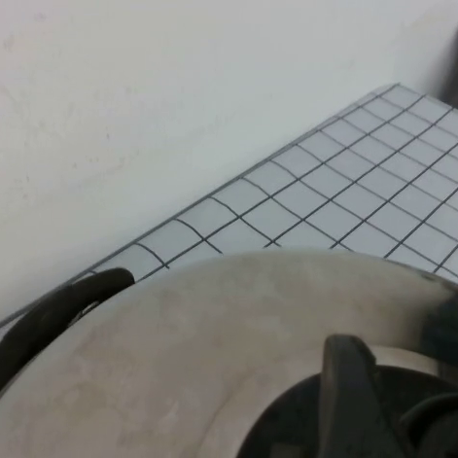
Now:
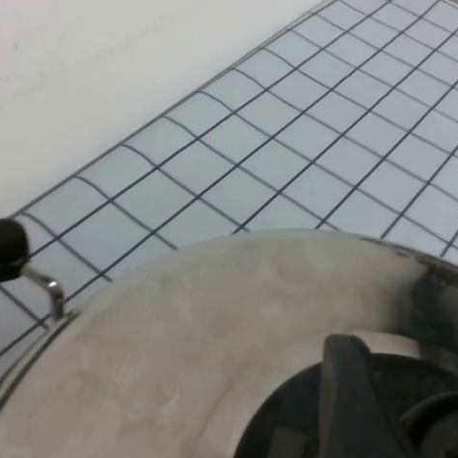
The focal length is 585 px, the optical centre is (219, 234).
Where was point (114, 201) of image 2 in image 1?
[168, 265]
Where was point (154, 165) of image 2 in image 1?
[201, 237]
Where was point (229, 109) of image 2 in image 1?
[266, 194]
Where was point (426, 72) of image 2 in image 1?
[438, 171]
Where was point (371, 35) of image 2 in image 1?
[390, 138]
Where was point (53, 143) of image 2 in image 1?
[122, 214]
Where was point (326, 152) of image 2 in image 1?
[350, 234]
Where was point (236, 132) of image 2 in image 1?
[272, 214]
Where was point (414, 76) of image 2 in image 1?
[427, 174]
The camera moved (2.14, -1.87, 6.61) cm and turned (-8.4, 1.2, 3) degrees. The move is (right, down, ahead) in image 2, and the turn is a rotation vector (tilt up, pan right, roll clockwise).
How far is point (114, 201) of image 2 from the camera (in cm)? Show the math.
Match in image 1: (168, 265)
Lens distortion: small
With the camera's turn undone = (168, 265) rotated by (8.4, -1.2, -3) degrees = (155, 182)
Parallax in x = 155 - 114 = 41 px
Pixels from centre = 155 - 219 = -64 px
Depth = (focal length * move right - pixels from centre * move ahead) / parallax = (585 * 2.14 - (-64) * 6.61) / 41 = (1251.9 - (-423.04)) / 41 = 1674.94 / 41 = 40.9 cm
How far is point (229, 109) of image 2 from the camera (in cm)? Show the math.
Match in image 1: (266, 194)
Lens distortion: small
With the camera's turn undone = (266, 194) rotated by (8.4, -1.2, -3) degrees = (250, 104)
Parallax in x = 250 - 229 = 21 px
Pixels from centre = 250 - 219 = 31 px
Depth = (focal length * move right - pixels from centre * move ahead) / parallax = (585 * 2.14 - 31 * 6.61) / 21 = (1251.9 - 204.91) / 21 = 1046.99 / 21 = 49.9 cm
